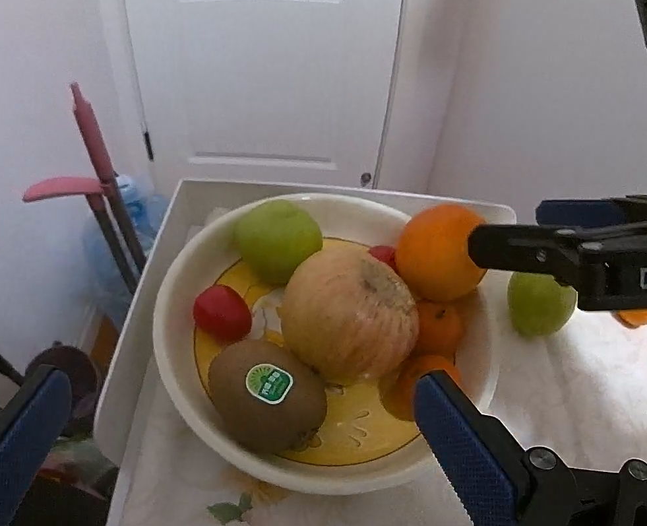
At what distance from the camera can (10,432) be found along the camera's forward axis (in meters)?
0.062

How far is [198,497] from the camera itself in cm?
17.1

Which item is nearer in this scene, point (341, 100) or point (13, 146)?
point (13, 146)

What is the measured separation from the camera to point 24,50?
0.550m

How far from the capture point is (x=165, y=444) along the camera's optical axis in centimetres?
18.4

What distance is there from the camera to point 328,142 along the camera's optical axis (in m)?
1.235

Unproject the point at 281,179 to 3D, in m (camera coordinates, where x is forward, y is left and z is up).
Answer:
(1.345, 0.136, 0.283)

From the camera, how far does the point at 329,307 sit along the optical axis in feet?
0.592

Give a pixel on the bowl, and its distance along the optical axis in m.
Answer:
(313, 471), 0.175 m

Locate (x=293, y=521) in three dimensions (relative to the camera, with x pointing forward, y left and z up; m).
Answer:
(0.173, 0.009, -0.129)

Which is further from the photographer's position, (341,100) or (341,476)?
(341,100)

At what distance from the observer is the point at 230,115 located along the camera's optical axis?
1.145 meters

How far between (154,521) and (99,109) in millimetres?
1090

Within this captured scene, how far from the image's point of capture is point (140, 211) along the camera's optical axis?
0.770 meters

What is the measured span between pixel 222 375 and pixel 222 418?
0.022 meters

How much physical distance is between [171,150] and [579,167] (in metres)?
1.159

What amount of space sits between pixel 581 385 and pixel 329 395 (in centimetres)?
18.9

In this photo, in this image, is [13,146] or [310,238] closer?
[310,238]
